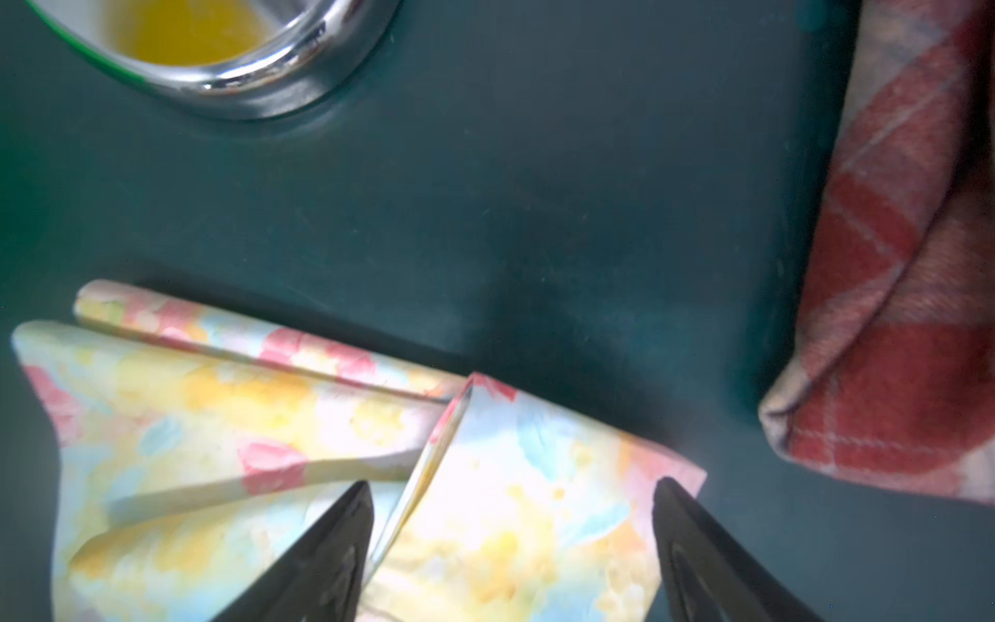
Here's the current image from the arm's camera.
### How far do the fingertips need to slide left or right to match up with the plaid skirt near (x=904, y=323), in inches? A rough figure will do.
right: 5 inches

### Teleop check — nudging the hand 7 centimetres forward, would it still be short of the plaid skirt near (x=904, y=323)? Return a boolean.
false

